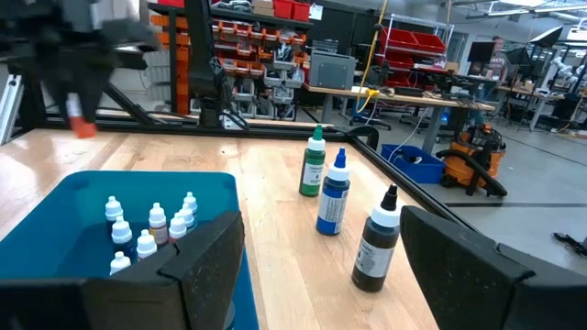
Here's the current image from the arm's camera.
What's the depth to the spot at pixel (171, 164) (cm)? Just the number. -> 54.2
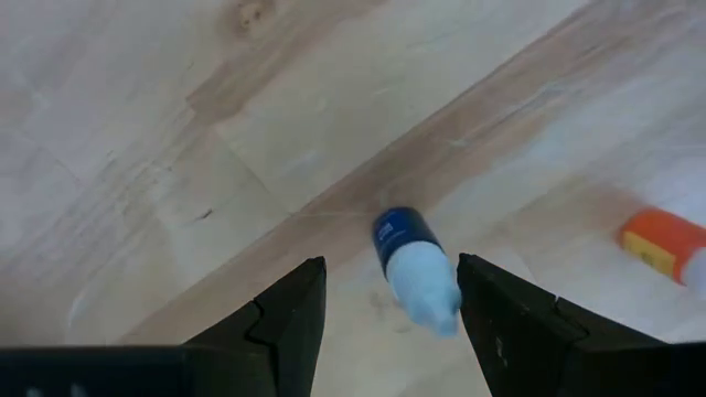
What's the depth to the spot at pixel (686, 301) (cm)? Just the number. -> 16.2
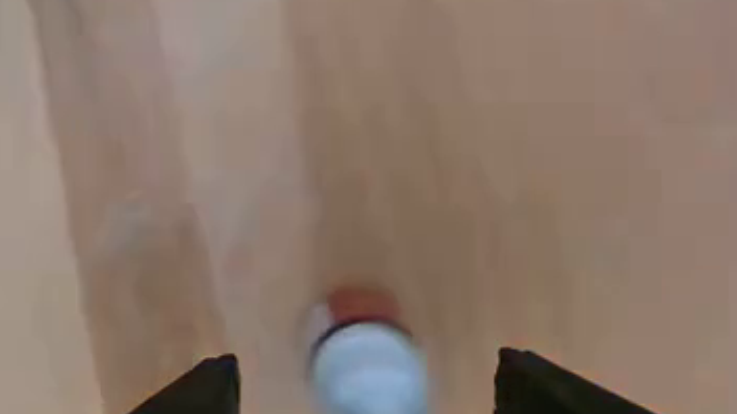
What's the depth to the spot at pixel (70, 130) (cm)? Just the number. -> 13.0
